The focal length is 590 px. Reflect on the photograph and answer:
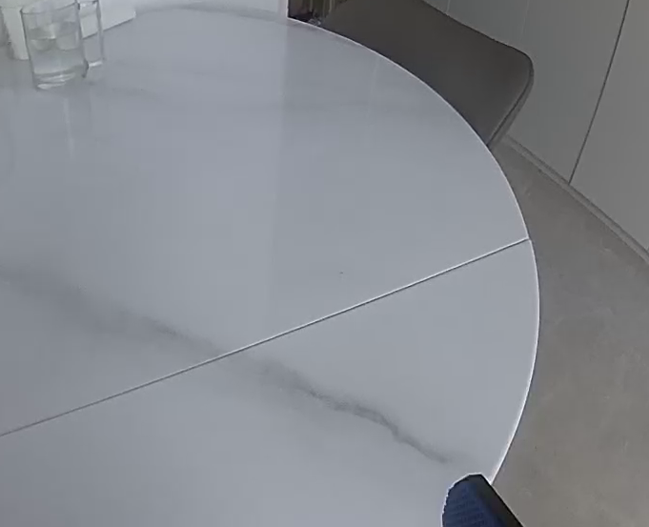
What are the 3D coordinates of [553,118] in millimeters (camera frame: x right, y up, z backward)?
(871, 543, -2047)

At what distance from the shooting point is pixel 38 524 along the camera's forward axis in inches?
12.60

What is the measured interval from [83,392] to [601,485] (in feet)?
4.149

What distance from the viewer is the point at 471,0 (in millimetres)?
2172

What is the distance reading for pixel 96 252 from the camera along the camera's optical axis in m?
0.513

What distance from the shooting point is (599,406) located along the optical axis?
1404mm

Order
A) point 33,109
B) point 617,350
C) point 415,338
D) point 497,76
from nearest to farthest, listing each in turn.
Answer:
point 415,338 → point 33,109 → point 497,76 → point 617,350

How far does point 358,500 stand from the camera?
37.1 cm

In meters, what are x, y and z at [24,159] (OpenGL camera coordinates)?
(-0.342, 0.128, -0.613)

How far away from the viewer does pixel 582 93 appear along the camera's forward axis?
74.82 inches

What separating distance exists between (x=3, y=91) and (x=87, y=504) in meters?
0.659

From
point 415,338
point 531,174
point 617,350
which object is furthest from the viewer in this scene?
point 531,174

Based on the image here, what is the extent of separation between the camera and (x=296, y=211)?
58.9 cm

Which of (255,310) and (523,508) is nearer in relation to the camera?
(255,310)

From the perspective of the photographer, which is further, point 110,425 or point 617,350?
point 617,350

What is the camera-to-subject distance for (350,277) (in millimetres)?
527

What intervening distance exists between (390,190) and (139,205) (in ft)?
0.869

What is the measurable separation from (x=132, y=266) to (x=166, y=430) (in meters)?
0.174

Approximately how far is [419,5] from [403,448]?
31.62 inches

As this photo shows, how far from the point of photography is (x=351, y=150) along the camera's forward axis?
2.254 feet

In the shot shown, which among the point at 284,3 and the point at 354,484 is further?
the point at 284,3

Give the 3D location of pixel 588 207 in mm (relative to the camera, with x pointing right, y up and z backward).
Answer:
(993, 222, -2037)

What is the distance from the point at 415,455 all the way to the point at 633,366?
141.0 centimetres
